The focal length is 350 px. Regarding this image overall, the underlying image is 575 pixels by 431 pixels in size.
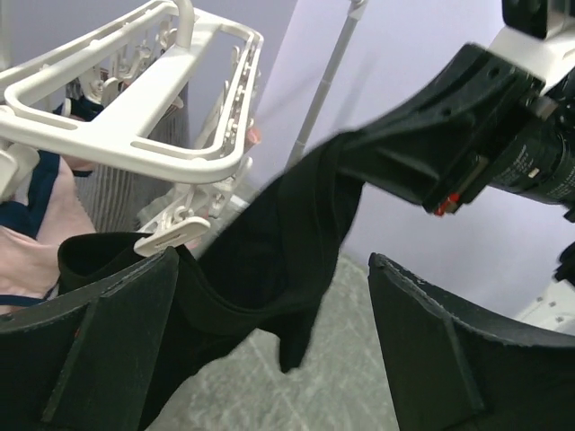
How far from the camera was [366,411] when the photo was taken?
0.603 meters

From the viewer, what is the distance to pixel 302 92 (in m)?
0.917

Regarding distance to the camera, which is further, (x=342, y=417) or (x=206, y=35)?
(x=342, y=417)

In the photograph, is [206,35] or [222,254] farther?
[206,35]

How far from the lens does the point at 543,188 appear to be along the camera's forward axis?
0.839 ft

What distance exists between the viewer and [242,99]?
270 millimetres

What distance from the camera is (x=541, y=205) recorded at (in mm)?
739

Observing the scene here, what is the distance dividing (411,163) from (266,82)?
0.800 metres

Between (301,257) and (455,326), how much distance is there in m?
0.173

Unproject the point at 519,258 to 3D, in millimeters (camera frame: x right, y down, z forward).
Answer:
(534, 93, 797)

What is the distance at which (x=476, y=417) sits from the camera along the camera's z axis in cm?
6.8

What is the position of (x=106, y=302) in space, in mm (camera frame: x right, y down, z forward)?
(-48, 22, 92)

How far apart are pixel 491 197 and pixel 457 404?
0.833m

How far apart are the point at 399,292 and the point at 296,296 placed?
0.489 ft

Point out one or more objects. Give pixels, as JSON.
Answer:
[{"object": "white plastic rectangular hanger", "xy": [135, 108]}]

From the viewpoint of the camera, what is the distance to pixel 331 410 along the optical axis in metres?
0.580

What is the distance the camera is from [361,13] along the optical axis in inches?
23.07

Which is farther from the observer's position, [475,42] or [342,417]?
[475,42]
